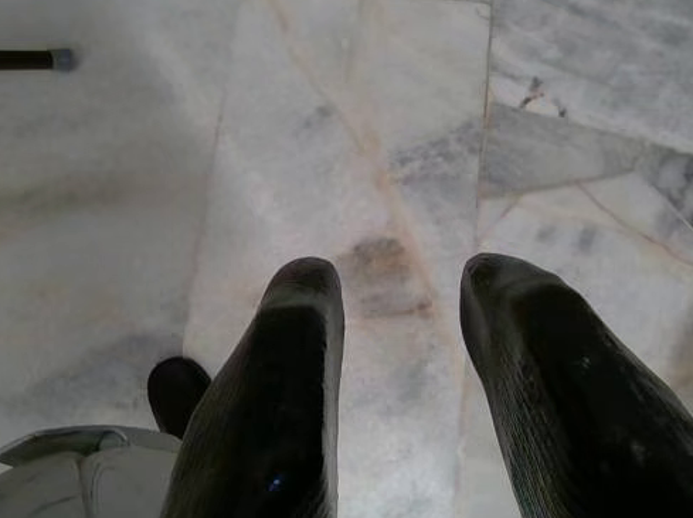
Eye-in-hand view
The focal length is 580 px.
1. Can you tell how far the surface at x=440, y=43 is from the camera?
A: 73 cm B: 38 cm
A
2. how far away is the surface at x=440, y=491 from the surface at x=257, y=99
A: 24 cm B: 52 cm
B
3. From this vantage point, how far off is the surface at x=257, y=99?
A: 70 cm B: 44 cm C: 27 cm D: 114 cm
A
